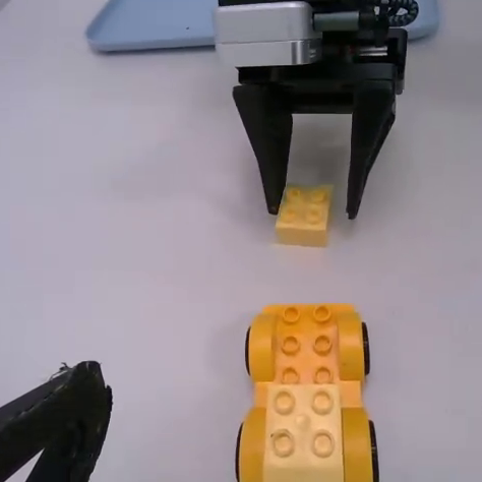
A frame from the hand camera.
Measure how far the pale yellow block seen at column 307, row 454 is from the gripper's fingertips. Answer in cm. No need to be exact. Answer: 8 centimeters.
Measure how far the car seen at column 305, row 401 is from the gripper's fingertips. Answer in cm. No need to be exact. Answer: 8 centimeters.
